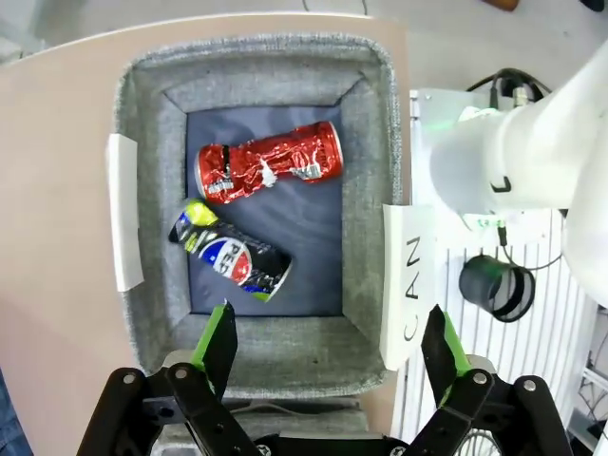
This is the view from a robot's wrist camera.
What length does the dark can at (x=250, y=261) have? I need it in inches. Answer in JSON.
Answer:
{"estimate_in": 4.3}
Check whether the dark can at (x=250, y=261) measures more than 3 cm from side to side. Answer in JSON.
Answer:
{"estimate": true}
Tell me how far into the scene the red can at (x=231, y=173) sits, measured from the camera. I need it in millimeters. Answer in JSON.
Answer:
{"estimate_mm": 291}
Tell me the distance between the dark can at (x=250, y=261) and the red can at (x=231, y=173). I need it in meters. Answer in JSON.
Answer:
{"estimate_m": 0.078}
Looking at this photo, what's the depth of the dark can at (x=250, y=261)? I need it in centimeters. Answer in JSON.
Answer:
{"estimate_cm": 29.4}
